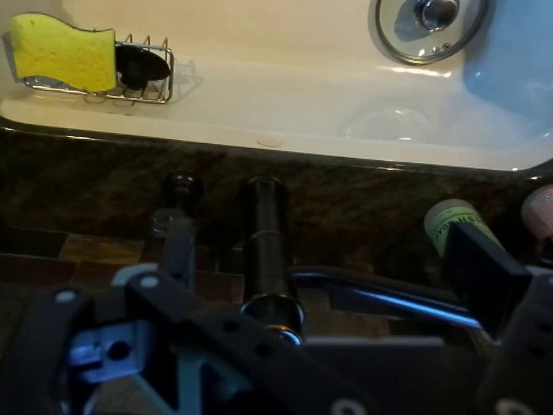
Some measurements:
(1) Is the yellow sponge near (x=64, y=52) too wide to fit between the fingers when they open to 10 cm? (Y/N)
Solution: N
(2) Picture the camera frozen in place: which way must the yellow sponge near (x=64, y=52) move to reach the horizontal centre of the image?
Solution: right
